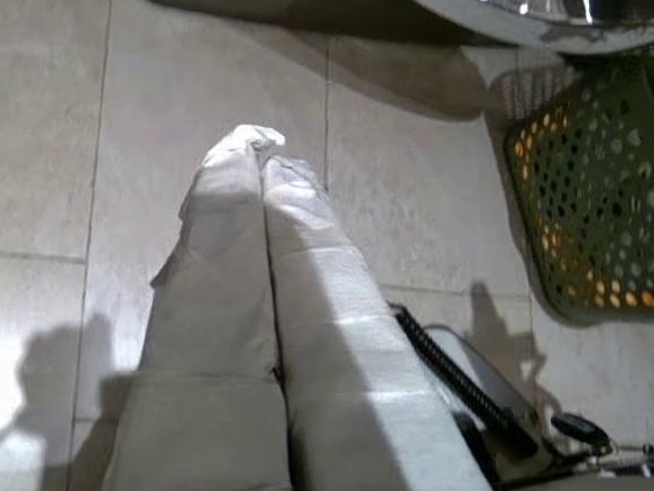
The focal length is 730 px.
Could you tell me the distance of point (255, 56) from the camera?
110.8 centimetres

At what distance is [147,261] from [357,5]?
47.8 centimetres

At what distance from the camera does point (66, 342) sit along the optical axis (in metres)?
0.93

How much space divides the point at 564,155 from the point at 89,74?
2.260 ft

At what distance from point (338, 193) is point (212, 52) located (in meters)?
0.29

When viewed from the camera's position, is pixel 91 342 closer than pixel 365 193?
Yes

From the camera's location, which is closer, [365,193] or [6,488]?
[6,488]

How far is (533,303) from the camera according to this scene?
1.20 meters

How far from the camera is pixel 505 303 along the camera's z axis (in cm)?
118.5

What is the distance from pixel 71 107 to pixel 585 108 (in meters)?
0.70

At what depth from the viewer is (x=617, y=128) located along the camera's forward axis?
99.5cm

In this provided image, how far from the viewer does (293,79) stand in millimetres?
1125

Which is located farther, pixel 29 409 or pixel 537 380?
pixel 537 380

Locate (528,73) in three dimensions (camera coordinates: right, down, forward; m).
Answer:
(0.331, -0.291, 1.295)

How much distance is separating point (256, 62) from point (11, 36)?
14.41 inches

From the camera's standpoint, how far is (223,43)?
1.09 m

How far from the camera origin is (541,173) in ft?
3.80

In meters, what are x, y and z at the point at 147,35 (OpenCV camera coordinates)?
(-0.268, -0.314, 1.048)

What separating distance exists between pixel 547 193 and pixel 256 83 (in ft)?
1.52

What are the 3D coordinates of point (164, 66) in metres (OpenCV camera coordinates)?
(-0.242, -0.266, 1.049)

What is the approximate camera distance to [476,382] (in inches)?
32.86
